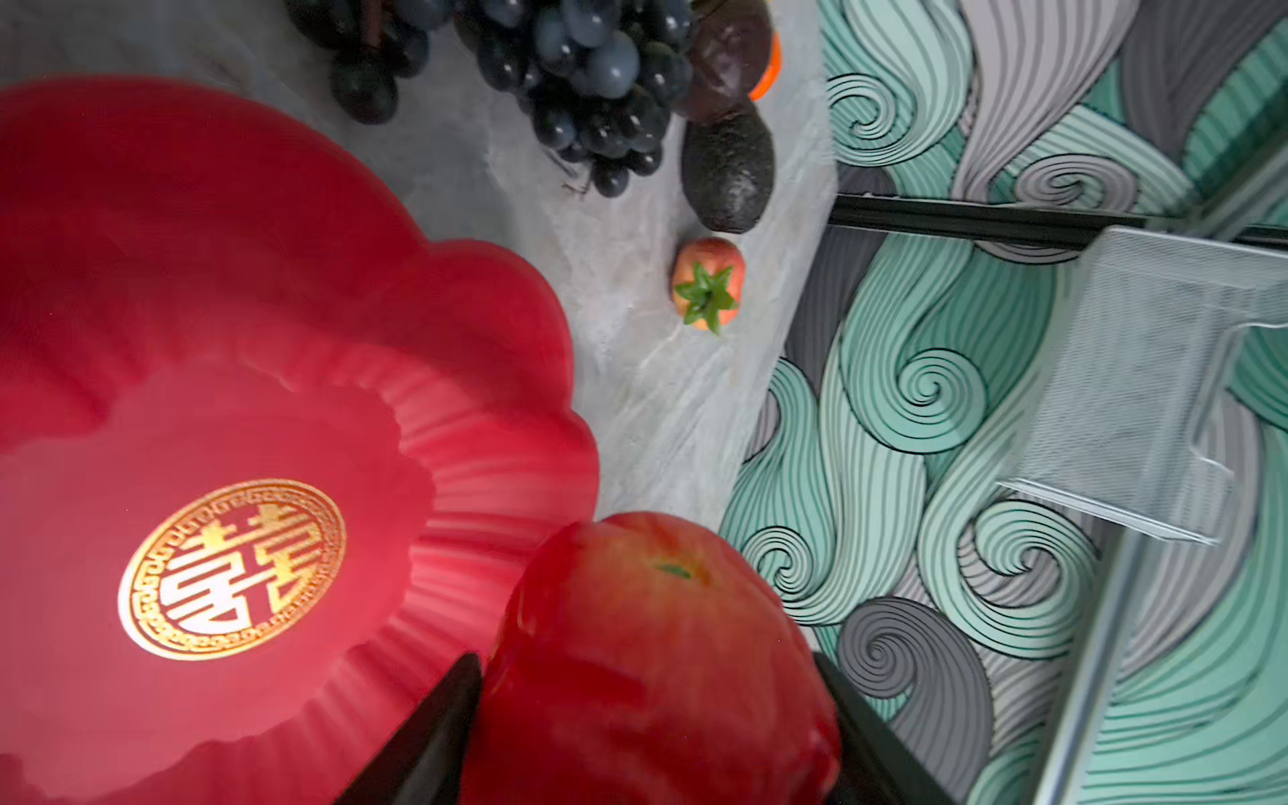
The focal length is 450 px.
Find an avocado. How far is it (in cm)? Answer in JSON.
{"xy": [726, 160], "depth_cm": 28.4}
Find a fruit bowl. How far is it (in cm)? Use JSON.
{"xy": [297, 448], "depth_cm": 16.0}
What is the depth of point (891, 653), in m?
0.566
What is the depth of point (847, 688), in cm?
8.0
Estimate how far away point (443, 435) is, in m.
0.199
